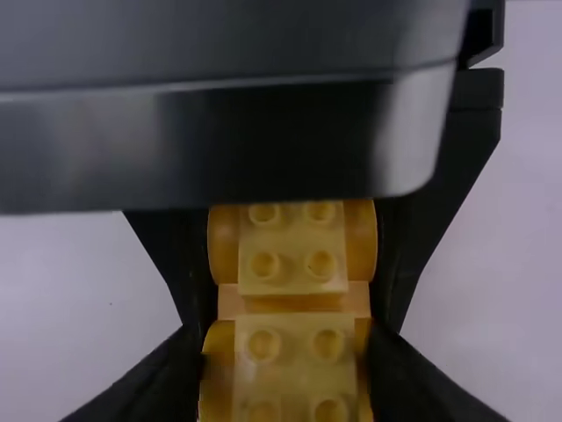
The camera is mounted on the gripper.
Question: What distance separates the spot at column 133, row 351 from the yellow block vehicle @ column 293, row 302 (millimetres)? Say it as you would aloud.
Answer: seventy-four millimetres

Question: depth check: the spot at column 392, row 272 vs the spot at column 527, row 228, which is farther
Answer: the spot at column 527, row 228

Question: distance the spot at column 227, row 261 and the spot at column 324, row 211
[millimetres] Say it as you would aloud.
Answer: thirty-three millimetres

